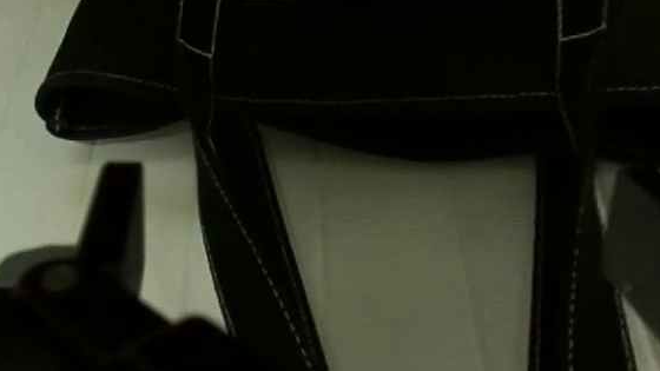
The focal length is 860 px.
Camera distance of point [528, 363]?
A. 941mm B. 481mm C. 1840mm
B
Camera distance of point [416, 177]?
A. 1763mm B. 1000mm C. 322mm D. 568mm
D
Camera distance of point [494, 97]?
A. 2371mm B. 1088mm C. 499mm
C
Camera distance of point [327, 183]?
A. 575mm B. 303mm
A
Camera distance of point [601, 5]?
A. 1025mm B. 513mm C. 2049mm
B
